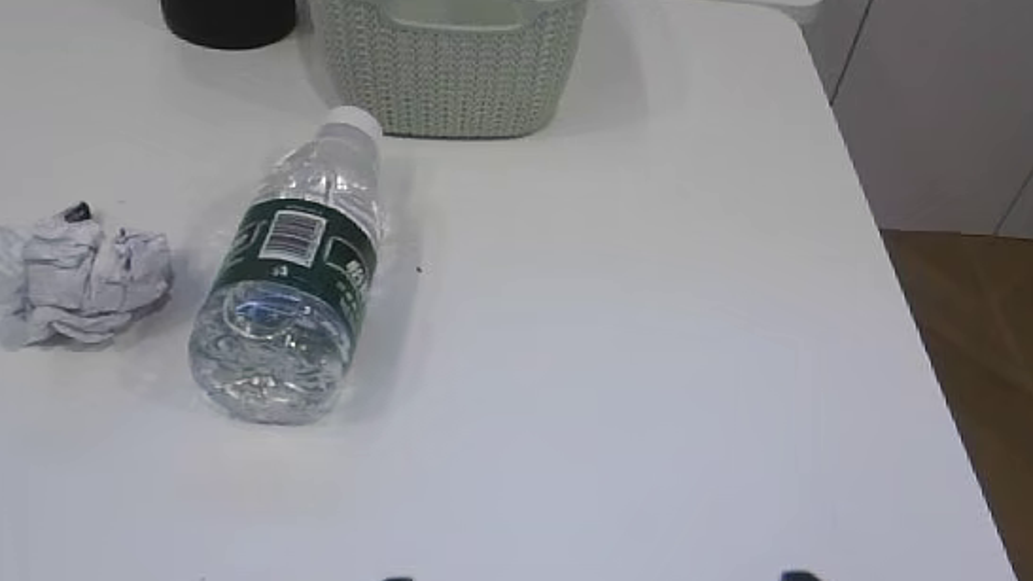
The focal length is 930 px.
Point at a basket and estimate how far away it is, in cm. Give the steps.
Pixel: (443, 63)
Edges: (328, 63), (572, 63)
Apparent size = 572 − 328 = 244 px
Real size ≈ 13.4 cm
Depth = focal length × real size / apparent size = 930 × 13.4 / 244 = 51.1 cm
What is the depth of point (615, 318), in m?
0.471
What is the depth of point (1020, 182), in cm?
173.1
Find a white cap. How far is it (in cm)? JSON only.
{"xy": [352, 116], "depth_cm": 47.2}
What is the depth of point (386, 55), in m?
0.489
